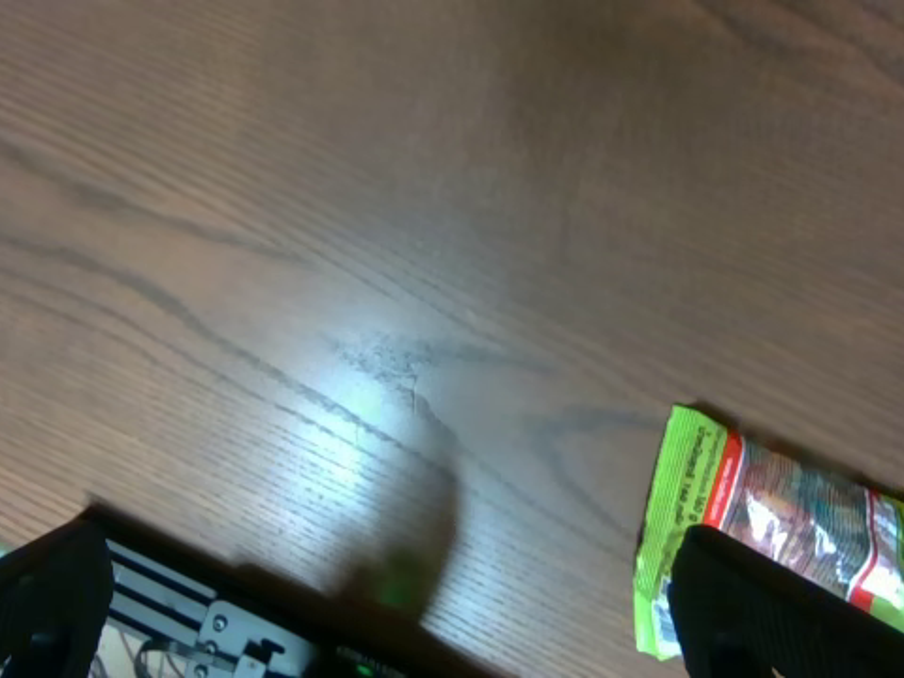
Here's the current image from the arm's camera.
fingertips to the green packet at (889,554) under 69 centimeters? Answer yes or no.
yes

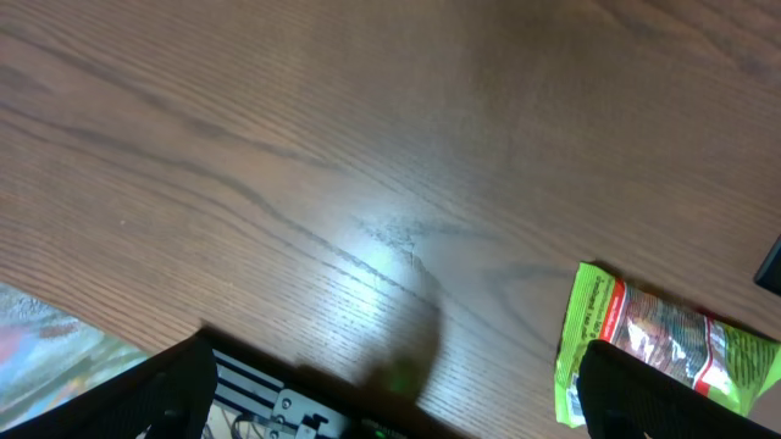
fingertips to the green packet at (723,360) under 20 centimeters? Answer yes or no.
no

